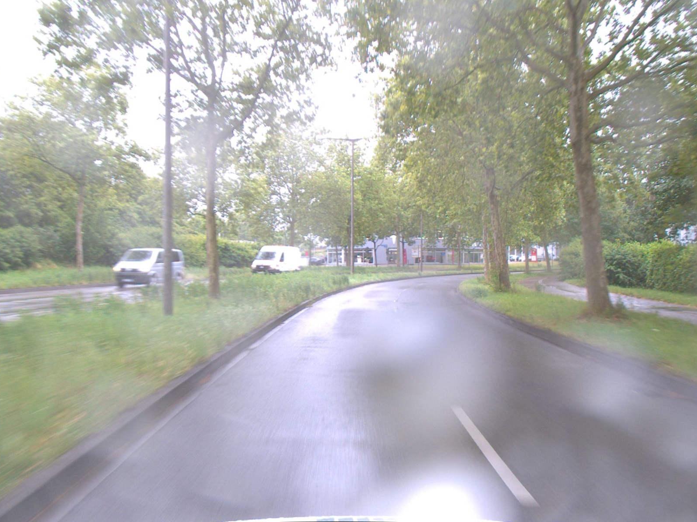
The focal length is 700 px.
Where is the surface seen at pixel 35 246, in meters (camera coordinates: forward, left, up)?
(43.77, 19.66, 0.88)

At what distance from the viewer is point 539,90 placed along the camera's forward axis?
20.2 m

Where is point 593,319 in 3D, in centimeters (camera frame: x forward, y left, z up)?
(1643, -570, -128)

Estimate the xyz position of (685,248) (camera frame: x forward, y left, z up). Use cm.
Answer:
(3525, -1676, 59)

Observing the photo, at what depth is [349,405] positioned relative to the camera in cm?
753

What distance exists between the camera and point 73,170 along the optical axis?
37616mm

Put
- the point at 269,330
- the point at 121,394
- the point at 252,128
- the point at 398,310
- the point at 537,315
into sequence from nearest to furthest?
the point at 121,394 → the point at 269,330 → the point at 537,315 → the point at 398,310 → the point at 252,128

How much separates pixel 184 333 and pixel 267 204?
55.4 meters

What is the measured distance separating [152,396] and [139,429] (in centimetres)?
87

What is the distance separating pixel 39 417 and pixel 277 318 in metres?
11.2

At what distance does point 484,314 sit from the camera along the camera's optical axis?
70.4 ft

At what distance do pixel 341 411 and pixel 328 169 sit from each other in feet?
208

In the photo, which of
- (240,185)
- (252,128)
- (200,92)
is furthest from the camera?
(240,185)

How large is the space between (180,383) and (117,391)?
103 centimetres

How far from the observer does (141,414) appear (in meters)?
6.47

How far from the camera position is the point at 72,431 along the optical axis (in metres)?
5.50

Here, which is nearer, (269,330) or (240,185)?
(269,330)

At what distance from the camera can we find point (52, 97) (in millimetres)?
34250

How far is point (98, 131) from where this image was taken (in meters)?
38.9

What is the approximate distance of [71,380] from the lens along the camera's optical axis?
25.2 ft

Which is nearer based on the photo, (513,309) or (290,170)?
(513,309)

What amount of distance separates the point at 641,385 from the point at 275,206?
206 feet

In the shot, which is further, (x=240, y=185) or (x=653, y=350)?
(x=240, y=185)
